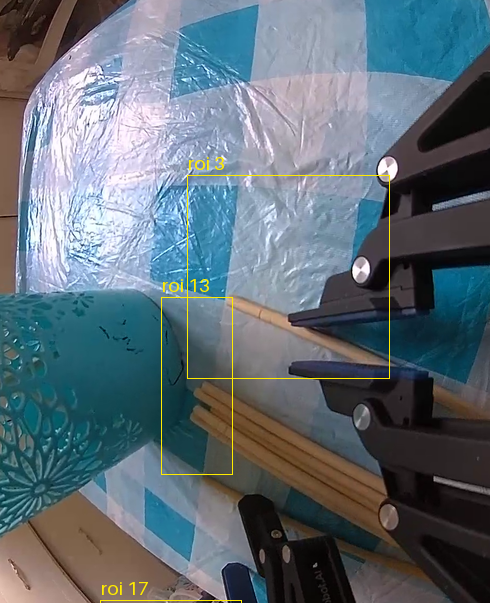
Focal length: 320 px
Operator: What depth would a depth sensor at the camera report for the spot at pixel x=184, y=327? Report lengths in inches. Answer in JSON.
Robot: {"answer_in": 6.8}
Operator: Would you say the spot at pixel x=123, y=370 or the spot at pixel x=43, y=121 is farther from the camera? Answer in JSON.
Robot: {"answer": "spot at pixel x=43, y=121"}
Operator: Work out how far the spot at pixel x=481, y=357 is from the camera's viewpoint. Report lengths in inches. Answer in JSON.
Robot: {"answer_in": 3.6}
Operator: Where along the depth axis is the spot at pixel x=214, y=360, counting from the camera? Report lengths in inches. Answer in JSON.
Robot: {"answer_in": 6.4}
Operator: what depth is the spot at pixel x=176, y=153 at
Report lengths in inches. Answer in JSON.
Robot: {"answer_in": 6.3}
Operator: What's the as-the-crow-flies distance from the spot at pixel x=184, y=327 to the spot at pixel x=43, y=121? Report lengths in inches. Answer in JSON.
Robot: {"answer_in": 10.7}
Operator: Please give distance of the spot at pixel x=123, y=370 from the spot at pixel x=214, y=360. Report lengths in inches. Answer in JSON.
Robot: {"answer_in": 1.8}
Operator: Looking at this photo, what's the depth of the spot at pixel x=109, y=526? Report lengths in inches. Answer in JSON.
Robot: {"answer_in": 38.0}
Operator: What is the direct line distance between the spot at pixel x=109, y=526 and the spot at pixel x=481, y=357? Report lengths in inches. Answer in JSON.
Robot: {"answer_in": 54.1}
